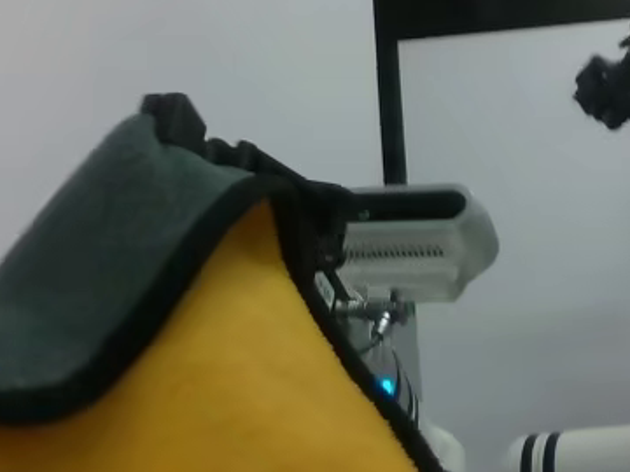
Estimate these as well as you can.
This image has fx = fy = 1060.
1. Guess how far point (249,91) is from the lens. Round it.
98 centimetres
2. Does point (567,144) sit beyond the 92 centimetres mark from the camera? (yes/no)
yes
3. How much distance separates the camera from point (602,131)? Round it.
162 centimetres
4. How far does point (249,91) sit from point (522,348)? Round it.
71 centimetres
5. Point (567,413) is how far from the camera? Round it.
149 centimetres
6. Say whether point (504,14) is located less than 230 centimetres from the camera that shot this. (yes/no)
no
